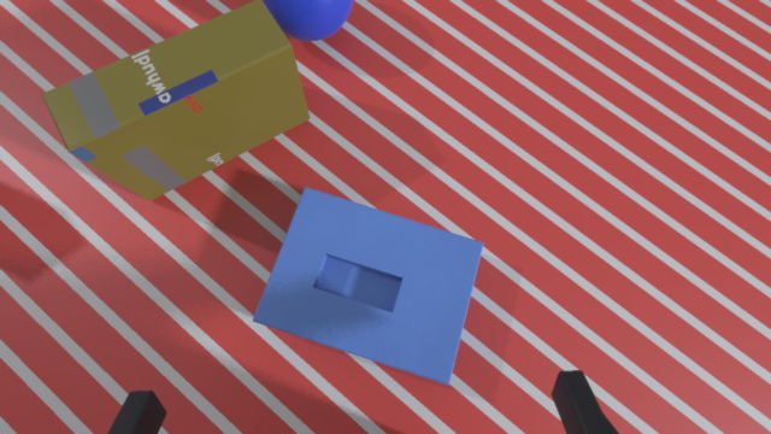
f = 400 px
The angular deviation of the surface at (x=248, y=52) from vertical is 90 degrees.
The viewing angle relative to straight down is 16 degrees.
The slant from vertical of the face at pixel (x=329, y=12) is 13 degrees.
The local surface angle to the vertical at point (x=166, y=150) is 0 degrees.
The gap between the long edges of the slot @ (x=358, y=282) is 13 millimetres.
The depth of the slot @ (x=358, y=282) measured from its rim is 8 millimetres.
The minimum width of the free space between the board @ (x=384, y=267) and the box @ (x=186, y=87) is 32 millimetres.
